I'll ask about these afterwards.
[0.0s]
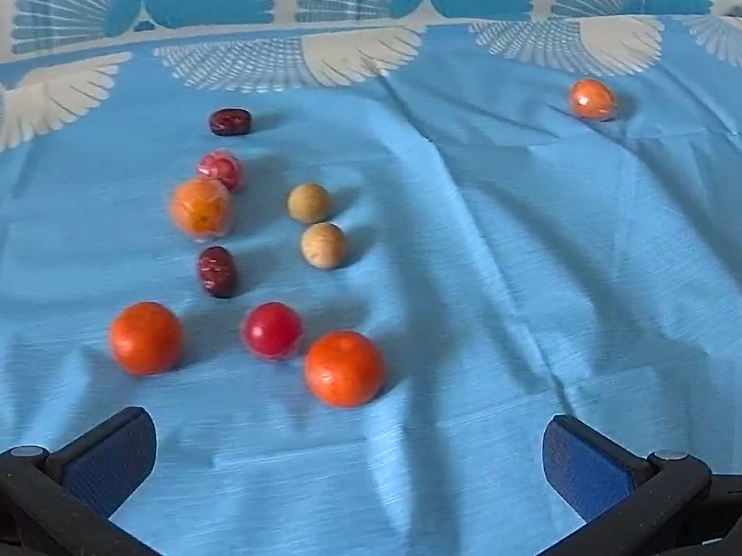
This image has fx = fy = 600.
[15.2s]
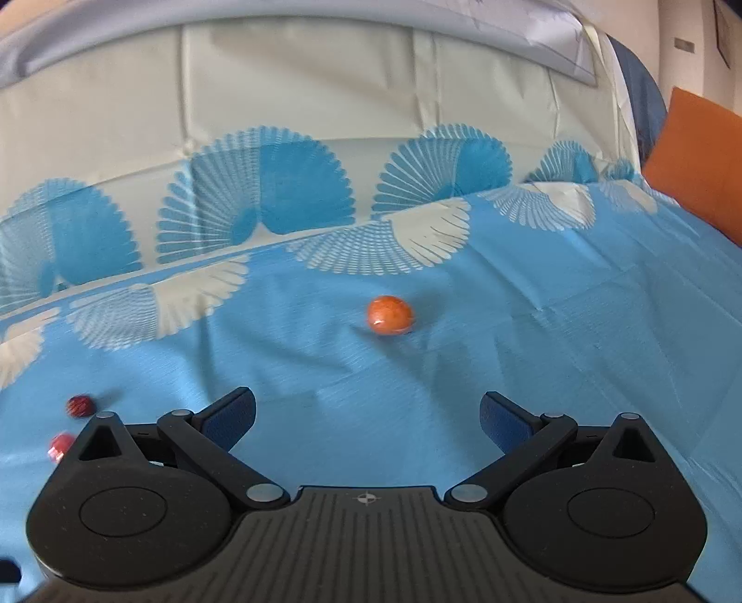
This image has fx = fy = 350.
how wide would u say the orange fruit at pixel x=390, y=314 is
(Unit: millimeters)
about 40 mm
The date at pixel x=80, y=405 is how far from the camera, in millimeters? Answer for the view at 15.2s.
about 219 mm
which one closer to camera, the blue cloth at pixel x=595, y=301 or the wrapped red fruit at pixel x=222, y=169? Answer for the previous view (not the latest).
the blue cloth
